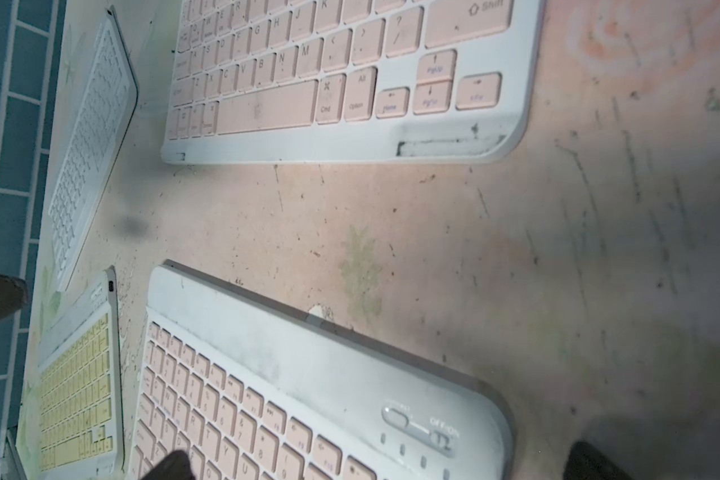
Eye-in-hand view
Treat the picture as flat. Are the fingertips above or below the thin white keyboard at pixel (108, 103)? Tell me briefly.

The fingertips appear below the thin white keyboard at pixel (108, 103) in the picture.

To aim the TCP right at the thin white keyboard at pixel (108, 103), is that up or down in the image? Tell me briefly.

Up, toward the thin white keyboard at pixel (108, 103).

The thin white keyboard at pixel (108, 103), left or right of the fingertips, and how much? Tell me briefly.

My estimate is 9.9 in to the left.

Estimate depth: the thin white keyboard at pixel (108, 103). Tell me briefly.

Somewhere near 14.1 in.

